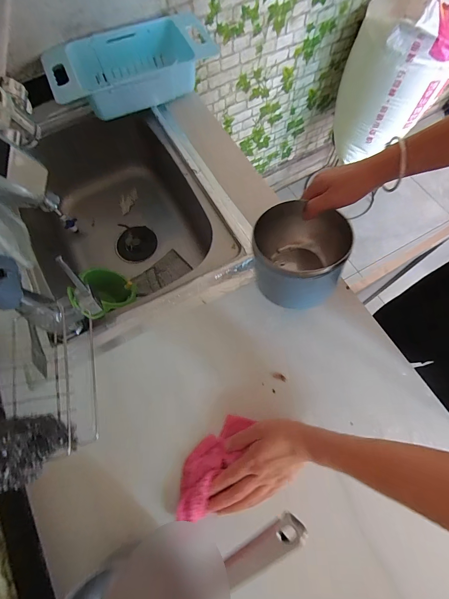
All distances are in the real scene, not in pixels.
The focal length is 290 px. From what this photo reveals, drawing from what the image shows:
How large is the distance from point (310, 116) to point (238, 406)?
132.5 centimetres

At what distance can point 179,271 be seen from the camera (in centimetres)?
74.2

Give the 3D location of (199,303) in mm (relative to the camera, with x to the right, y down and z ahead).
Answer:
(-44, 6, 507)

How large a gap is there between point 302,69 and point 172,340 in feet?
3.685

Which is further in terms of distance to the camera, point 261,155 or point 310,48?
point 261,155

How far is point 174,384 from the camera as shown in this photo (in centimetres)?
45.6

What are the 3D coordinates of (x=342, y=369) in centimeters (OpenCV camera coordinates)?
(18.9, 11.2, 46.6)

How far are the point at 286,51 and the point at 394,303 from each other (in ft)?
2.913

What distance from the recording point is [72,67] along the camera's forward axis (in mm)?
674

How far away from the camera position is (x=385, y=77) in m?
1.004

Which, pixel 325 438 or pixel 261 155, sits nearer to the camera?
pixel 325 438

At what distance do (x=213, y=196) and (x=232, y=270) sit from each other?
173 mm

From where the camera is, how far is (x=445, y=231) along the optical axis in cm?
62.3

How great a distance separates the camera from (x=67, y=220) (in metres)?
0.766

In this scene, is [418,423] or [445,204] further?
[445,204]

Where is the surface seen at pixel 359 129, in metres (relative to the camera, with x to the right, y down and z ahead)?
(0.531, -0.667, 1.144)

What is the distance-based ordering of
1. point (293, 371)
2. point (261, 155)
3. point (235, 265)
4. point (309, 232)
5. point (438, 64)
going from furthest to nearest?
point (261, 155), point (438, 64), point (235, 265), point (293, 371), point (309, 232)

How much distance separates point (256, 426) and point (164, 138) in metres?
0.614

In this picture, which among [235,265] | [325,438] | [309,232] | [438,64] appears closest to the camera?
[325,438]

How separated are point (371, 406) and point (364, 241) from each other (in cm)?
138.7

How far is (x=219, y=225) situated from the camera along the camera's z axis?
1.864ft

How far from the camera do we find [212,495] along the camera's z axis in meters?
0.385

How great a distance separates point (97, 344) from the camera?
48.6 centimetres
